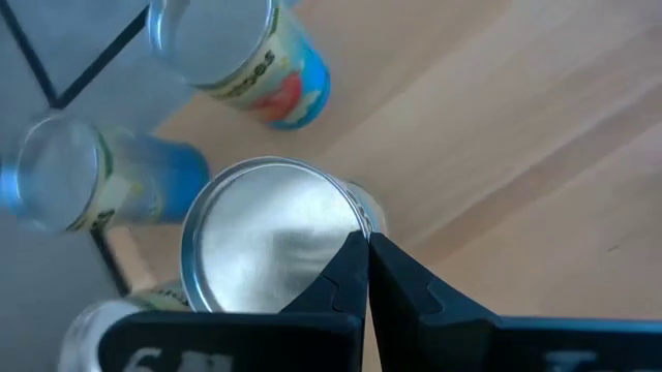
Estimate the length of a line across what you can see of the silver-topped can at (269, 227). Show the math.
Actual span ≈ 7.1 cm
Opposite edges: (185, 290), (335, 179)
Span in pixels = √((335 − 185)² + (290 − 179)²) = 187 px
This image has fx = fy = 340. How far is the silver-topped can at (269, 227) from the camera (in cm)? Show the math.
Distance = focal length × actual span / span in pixels = 340 × 7.1 / 187 = 12.9 cm
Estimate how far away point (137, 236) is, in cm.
28.1
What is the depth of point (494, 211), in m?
0.346
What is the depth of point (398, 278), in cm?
7.3
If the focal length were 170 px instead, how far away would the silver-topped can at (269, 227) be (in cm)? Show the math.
Distance = focal length × actual span / span in pixels = 170 × 7.1 / 187 = 6.5 cm
